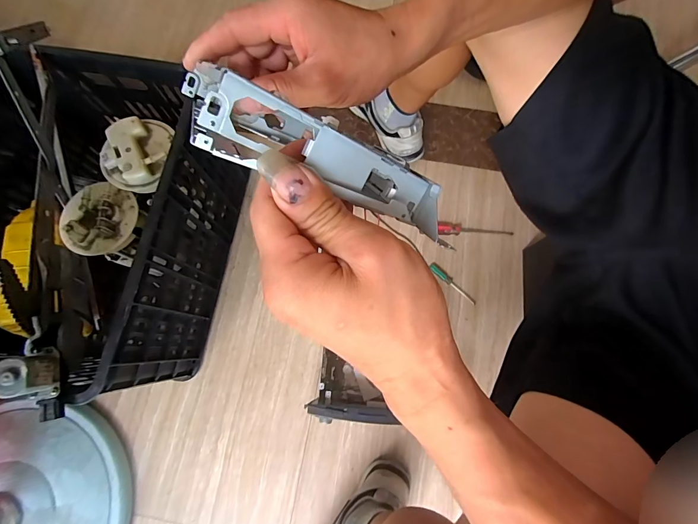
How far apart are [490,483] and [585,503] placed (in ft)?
0.216

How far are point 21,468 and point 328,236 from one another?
0.799 metres

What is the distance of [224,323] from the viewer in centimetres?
71.4

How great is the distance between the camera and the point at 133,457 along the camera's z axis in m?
0.644

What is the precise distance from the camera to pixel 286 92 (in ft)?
0.781

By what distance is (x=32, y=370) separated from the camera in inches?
13.80

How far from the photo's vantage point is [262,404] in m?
0.677

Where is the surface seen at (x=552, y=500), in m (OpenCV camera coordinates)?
(0.096, 0.112, 0.166)

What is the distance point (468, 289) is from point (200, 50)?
24.83 inches

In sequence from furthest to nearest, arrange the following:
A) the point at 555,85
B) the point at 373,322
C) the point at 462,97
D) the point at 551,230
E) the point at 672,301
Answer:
the point at 462,97 > the point at 551,230 > the point at 555,85 > the point at 672,301 > the point at 373,322

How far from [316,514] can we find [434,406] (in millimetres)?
608

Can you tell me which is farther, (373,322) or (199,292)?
(199,292)

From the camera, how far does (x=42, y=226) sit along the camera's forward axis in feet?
1.486

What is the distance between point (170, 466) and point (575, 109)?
83.3 cm

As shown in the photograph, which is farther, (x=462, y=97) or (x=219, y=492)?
(x=462, y=97)

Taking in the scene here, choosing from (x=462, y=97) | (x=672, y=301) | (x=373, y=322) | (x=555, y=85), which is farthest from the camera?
(x=462, y=97)

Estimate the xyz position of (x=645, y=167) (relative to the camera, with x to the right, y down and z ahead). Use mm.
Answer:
(319, -101, 379)

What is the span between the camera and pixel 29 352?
0.395 meters

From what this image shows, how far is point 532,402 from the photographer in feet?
1.149

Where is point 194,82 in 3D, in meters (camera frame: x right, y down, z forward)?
(-0.108, -0.126, 0.246)

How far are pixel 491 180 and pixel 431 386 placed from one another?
72.0cm

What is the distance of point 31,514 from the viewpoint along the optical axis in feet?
1.914

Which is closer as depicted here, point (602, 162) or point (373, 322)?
point (373, 322)
